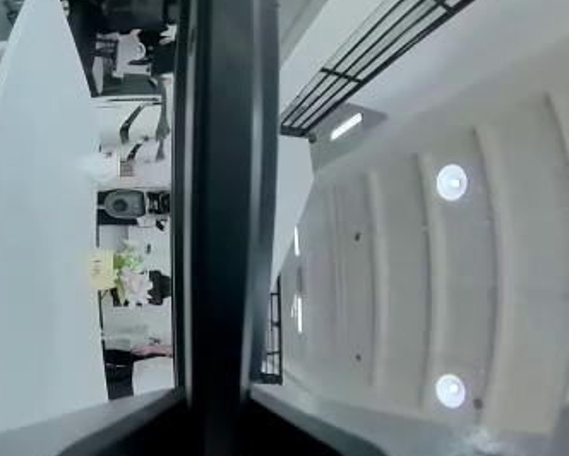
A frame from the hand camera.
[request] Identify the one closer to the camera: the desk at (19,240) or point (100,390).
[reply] the desk at (19,240)
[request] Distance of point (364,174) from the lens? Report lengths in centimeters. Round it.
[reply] 637 centimeters
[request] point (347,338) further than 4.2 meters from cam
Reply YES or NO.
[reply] YES
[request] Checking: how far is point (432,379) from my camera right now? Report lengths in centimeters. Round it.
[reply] 450 centimeters
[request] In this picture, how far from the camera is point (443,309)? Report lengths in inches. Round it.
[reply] 182 inches
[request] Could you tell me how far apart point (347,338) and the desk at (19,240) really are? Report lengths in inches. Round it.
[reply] 277 inches
